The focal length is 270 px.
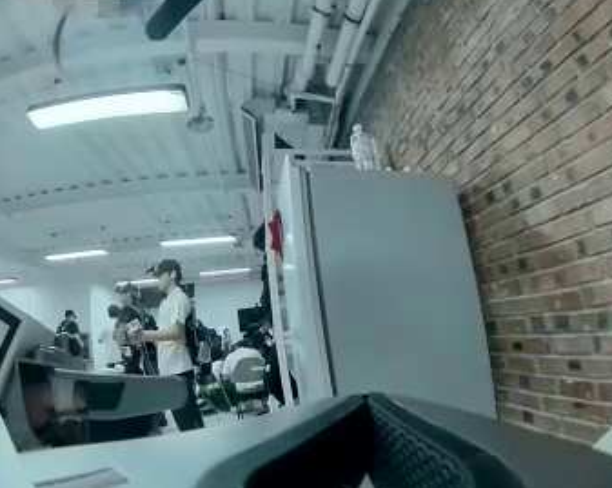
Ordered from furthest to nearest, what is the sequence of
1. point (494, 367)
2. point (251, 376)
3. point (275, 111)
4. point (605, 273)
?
point (251, 376) > point (275, 111) > point (494, 367) > point (605, 273)

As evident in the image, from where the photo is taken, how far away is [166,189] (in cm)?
336.0

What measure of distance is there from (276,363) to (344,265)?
2.276 ft

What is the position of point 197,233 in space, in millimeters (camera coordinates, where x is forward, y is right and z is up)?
(4651, -1834, 192)

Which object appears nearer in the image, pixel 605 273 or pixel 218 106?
pixel 605 273

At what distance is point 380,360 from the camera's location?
2.074ft

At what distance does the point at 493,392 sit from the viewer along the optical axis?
2.088ft

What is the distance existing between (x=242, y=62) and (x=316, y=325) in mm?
2060

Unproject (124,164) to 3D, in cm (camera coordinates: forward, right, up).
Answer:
(296.7, -209.6, 91.1)

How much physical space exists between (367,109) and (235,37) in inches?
37.97

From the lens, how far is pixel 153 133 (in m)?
2.57

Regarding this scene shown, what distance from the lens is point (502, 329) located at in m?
0.69

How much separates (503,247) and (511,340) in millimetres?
294

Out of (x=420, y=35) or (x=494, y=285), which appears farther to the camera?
(x=420, y=35)

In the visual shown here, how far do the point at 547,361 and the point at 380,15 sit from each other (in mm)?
1888

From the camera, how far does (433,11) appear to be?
3.019ft

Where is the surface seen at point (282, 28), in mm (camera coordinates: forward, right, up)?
(1588, -215, 1404)

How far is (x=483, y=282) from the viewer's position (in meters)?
0.78

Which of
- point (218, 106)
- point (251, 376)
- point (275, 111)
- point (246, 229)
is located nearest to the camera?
point (275, 111)

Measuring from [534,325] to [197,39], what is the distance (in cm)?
218.3

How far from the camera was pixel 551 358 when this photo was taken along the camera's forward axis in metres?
0.51

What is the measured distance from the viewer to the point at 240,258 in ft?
16.35

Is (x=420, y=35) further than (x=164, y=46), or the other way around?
(x=164, y=46)
